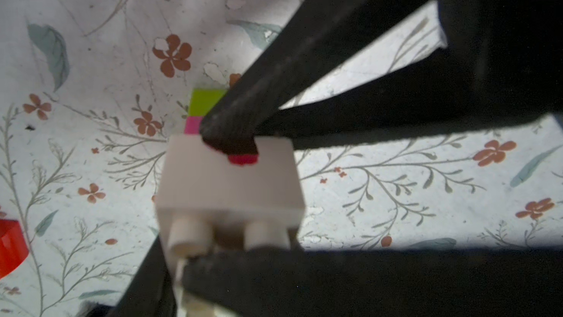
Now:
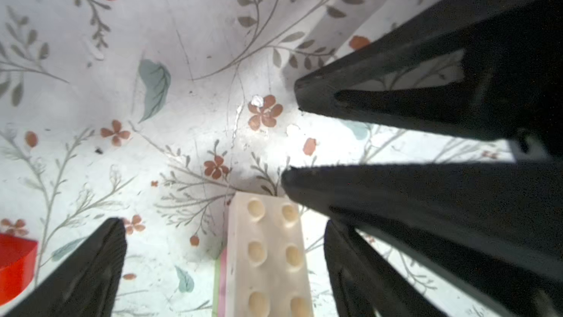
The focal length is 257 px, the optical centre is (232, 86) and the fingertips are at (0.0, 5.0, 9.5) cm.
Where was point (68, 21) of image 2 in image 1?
out of view
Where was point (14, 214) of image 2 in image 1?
out of view
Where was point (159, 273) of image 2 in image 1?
[137, 235]
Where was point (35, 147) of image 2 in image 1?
out of view
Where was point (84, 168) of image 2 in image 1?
[25, 146]
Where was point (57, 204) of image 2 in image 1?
[18, 184]
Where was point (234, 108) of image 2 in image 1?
[140, 58]
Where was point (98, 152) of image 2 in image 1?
[30, 129]
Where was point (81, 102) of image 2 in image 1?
out of view
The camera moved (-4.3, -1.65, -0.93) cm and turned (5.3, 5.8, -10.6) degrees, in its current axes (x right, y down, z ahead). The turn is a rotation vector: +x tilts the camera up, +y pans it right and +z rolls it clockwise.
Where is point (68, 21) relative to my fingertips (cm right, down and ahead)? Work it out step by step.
Same point in image 1: out of view, so can't triangulate
Depth by eye ≈ 8.8 cm
Right of the camera = (x − centre x) × depth / focal length = (68 − 232) × 8.8 / 257 = -5.6 cm
Down from the camera = (y − centre y) × depth / focal length = (21 − 86) × 8.8 / 257 = -2.2 cm
From the fingertips = (right, down, depth) − fingertips = (-5.6, -2.2, 8.8) − (0.0, 5.0, 9.5) = (-5.6, -7.2, -0.7) cm
Between the fingers? no
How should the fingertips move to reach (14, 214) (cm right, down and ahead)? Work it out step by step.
Same point in image 1: out of view, so can't triangulate
Depth by eye ≈ 12.3 cm
Right of the camera ≈ -10.4 cm
Down from the camera ≈ 5.7 cm
From the fingertips = (right, down, depth) − fingertips = (-10.4, 5.7, 12.3) − (0.0, 5.0, 9.5) = (-10.4, 0.7, 2.8) cm
Between the fingers? no
